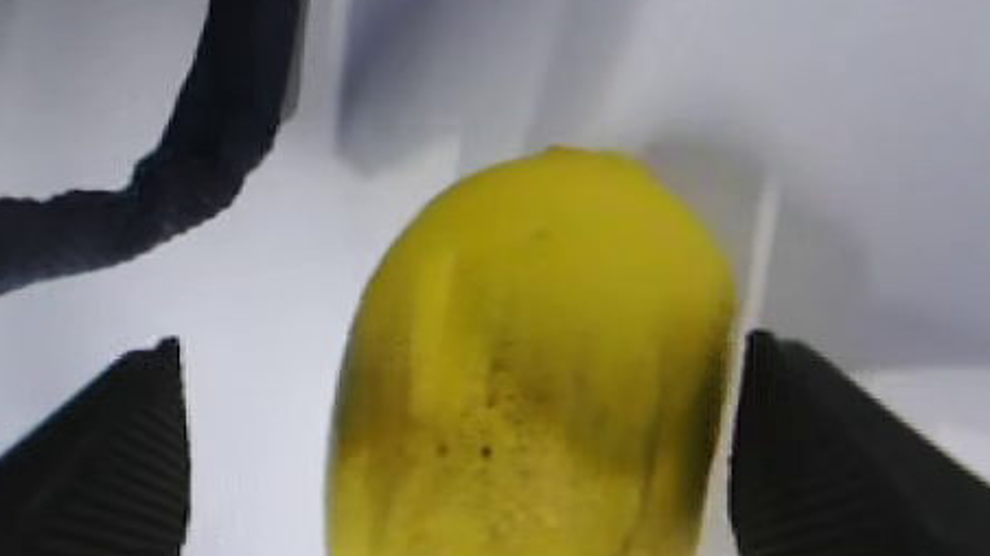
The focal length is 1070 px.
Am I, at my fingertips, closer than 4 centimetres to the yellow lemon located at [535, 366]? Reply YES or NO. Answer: YES
